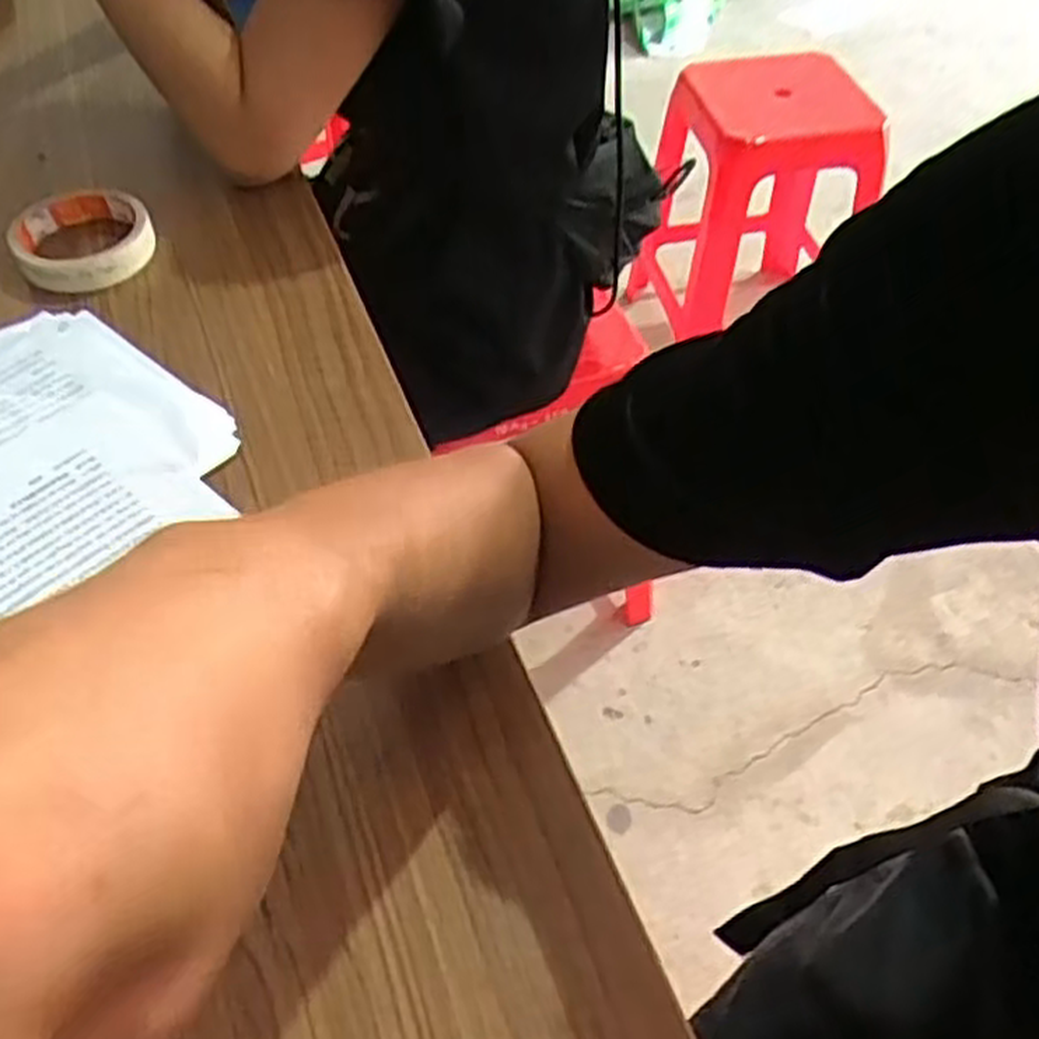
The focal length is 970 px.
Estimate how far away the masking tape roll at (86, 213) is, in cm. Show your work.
Edges: (5, 239), (156, 239)
True span ≈ 9.8 cm
Span in the image = 156 − 5 = 151 px
Depth = focal length × true span / span in the image = 970 × 9.8 / 151 = 63.0 cm
